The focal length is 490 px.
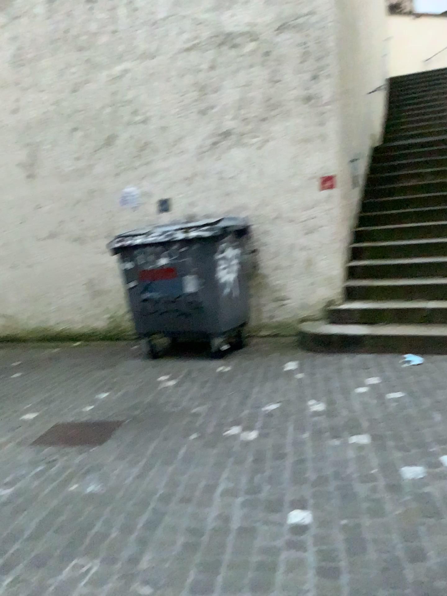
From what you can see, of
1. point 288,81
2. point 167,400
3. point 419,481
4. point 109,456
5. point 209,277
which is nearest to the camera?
point 419,481

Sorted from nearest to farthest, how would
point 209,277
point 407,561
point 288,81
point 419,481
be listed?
point 407,561 → point 419,481 → point 209,277 → point 288,81

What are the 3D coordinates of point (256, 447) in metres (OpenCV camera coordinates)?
(0.19, 0.89, 2.82)

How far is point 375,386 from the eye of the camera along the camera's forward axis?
11.5 feet

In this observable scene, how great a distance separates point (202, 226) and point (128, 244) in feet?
2.56

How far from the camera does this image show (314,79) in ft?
15.5

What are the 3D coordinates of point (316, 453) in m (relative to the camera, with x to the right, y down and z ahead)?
(0.51, 0.89, 2.68)

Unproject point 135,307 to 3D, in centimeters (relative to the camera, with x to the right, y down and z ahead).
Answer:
(-88, 16, 498)

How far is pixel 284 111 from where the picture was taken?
15.9ft

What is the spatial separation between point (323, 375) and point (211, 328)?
120cm

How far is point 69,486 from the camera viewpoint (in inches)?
104

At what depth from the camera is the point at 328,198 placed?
4.75 meters

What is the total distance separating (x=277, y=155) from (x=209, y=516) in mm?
3613

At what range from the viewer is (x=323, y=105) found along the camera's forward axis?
15.4ft

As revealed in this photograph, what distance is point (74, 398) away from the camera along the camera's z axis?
396 centimetres

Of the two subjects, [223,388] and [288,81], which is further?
[288,81]

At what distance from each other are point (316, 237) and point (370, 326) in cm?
101

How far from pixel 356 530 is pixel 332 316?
2736mm

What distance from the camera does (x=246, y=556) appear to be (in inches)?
77.6

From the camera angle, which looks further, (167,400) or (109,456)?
(167,400)

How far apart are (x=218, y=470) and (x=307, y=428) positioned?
0.66m

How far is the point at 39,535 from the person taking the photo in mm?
2244
